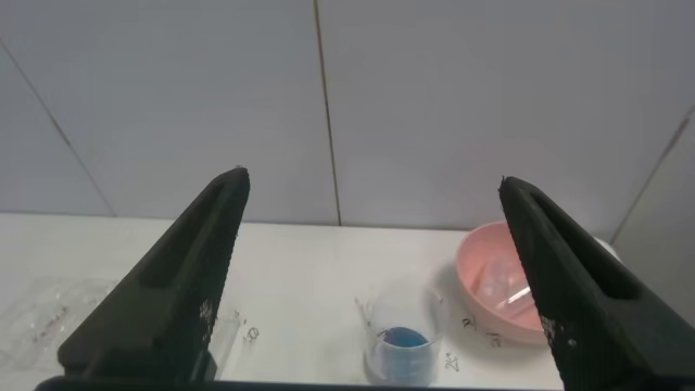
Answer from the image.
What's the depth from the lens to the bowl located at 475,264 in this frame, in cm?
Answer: 43.6
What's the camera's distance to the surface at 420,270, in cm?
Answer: 47.7
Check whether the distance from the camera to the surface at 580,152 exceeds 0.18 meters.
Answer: yes
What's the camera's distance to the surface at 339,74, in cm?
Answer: 40.2
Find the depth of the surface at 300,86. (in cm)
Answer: 41.8
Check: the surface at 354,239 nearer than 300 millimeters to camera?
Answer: no
